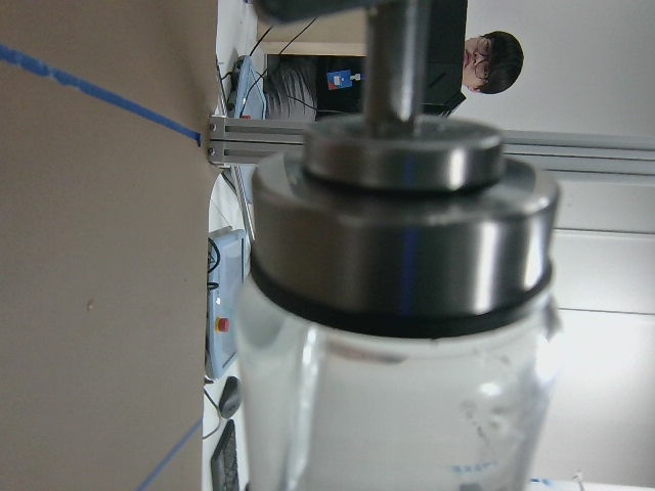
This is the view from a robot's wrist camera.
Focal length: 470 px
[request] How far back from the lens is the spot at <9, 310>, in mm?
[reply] 315 millimetres.
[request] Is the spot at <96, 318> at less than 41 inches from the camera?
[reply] Yes.
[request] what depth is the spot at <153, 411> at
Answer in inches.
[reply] 21.2 inches.
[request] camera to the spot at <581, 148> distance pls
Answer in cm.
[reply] 61.5 centimetres.
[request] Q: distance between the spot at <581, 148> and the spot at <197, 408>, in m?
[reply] 0.638 metres.
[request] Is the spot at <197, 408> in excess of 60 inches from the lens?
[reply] No.
